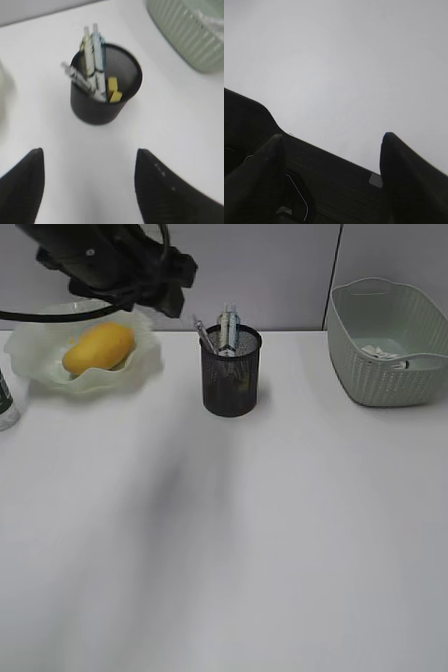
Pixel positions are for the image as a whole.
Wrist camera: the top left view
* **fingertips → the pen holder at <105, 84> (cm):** 21.7
